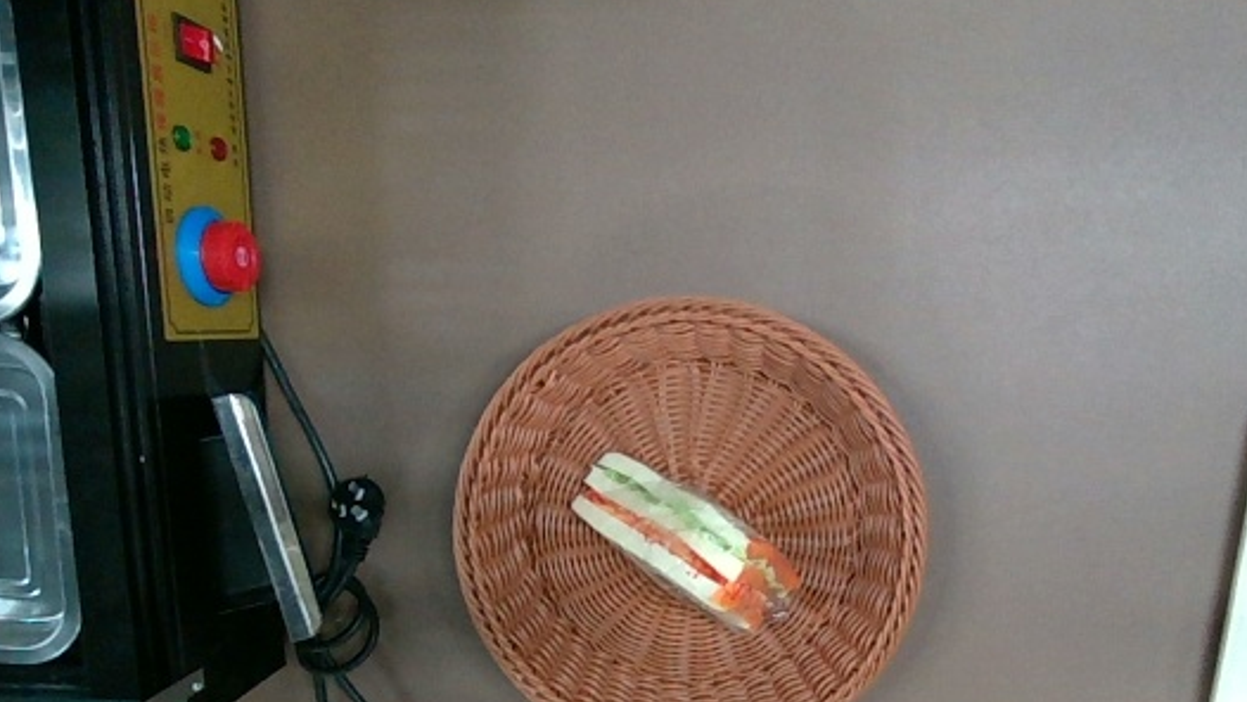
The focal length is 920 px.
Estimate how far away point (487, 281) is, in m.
0.606
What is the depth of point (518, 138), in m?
0.590
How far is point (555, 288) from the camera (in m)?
0.604
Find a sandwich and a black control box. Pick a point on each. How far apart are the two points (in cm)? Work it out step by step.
Sandwich: pixel (688, 541), depth ~ 52.3 cm
Black control box: pixel (188, 250), depth ~ 52.2 cm
Gap in the image plane ~ 33.1 cm
Depth gap = 52.3 - 52.2 = 0.1 cm
Straight-line distance = sqrt(gap in the image plane**2 + depth gap**2) = sqrt(33.1**2 + 0.1**2) = 33.1 cm
